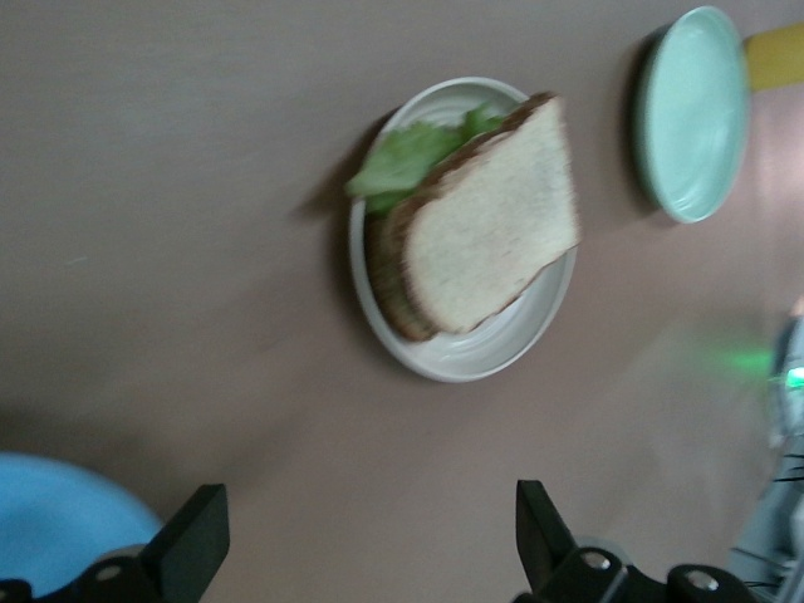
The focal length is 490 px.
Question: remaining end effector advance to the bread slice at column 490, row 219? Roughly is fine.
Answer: about 14cm

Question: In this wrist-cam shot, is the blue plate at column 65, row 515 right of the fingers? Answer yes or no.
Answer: no

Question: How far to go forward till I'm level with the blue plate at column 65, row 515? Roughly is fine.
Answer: about 5cm

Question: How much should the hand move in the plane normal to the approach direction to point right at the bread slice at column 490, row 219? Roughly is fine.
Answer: right 6cm / up 10cm

